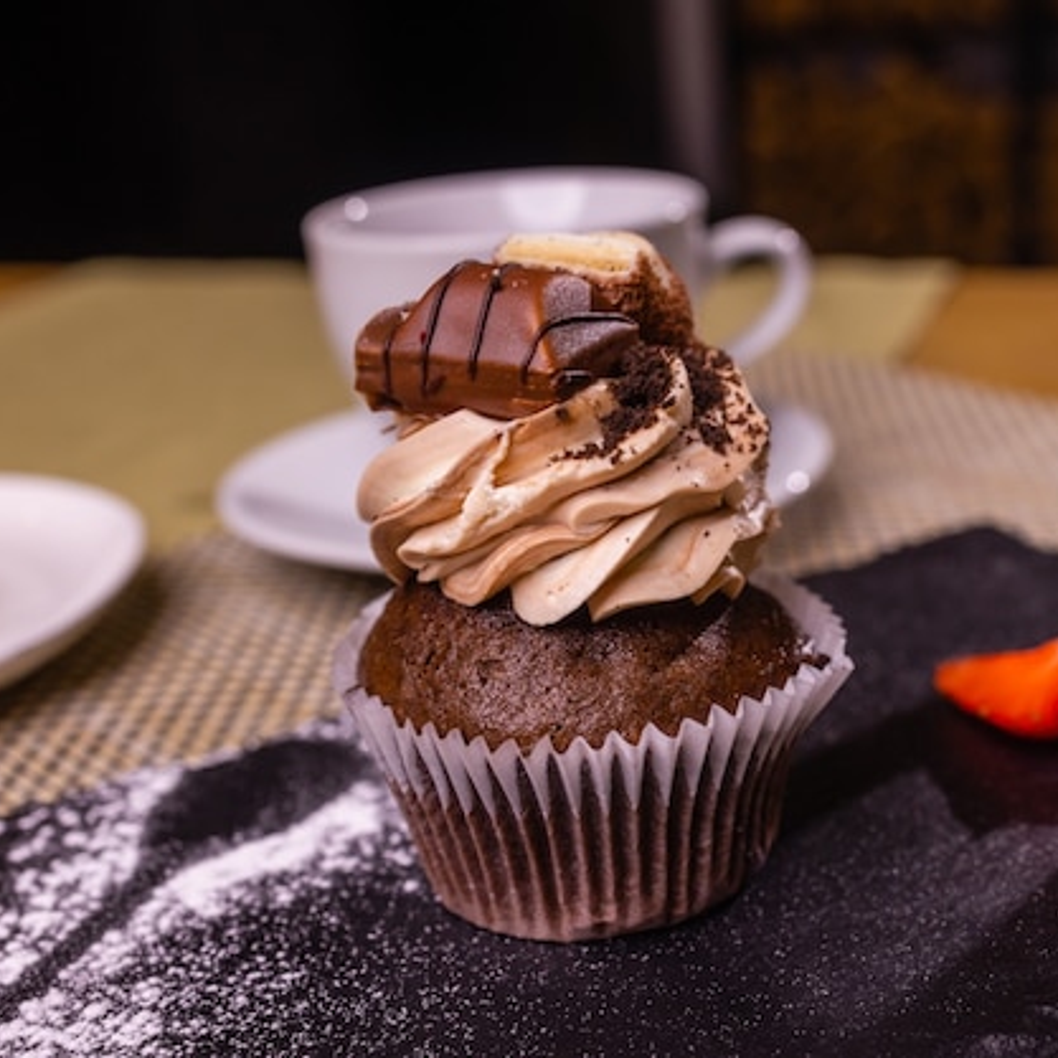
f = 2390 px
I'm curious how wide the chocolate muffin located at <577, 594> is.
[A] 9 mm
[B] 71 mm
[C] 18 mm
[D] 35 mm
[B] 71 mm
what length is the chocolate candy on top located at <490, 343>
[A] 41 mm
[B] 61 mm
[A] 41 mm
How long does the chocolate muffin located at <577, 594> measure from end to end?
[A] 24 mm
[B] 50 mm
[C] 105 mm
[C] 105 mm
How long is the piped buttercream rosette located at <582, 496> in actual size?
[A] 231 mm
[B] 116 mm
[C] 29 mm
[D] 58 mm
[D] 58 mm
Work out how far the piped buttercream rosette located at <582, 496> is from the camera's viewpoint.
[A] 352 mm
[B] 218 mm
[A] 352 mm
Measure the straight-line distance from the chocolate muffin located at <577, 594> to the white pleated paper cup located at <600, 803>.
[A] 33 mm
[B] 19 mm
[A] 33 mm
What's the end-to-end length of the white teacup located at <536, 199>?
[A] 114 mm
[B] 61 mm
[A] 114 mm
